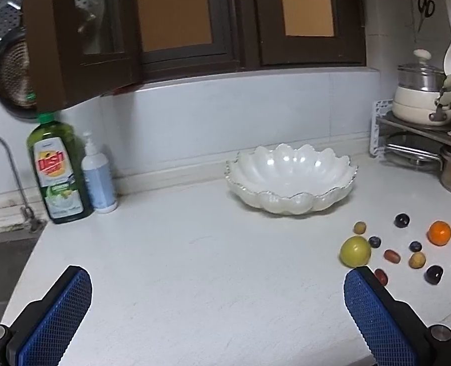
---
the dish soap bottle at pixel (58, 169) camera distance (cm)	58.0
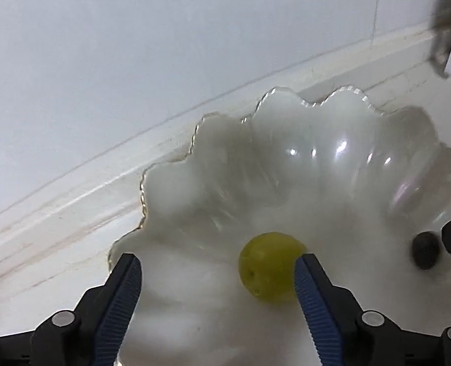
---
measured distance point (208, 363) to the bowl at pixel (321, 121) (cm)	20.4
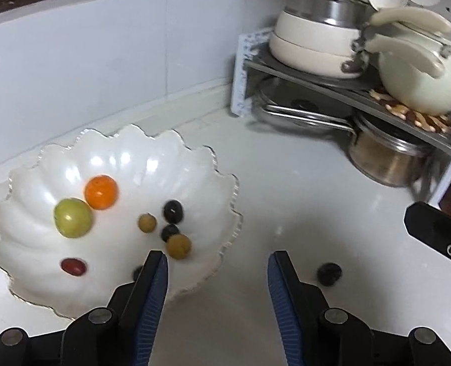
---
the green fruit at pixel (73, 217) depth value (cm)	31.2
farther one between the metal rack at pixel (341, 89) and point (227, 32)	point (227, 32)
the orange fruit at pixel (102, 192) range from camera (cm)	36.0
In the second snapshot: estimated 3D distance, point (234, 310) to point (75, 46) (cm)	21.1
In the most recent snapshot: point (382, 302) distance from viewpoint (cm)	30.7
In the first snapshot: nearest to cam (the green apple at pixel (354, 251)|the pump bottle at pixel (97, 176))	green apple
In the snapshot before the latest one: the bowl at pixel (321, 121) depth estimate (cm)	24.4
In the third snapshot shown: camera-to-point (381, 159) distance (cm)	44.7
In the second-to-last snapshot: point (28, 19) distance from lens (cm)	13.7
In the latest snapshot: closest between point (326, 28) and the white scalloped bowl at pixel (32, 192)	white scalloped bowl at pixel (32, 192)
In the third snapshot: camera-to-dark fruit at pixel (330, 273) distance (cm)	31.6
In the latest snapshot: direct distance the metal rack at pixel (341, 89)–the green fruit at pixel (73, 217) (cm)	41.0
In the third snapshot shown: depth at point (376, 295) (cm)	31.6
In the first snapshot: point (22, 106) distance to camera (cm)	57.3
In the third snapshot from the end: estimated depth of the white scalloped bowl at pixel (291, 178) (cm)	72.2
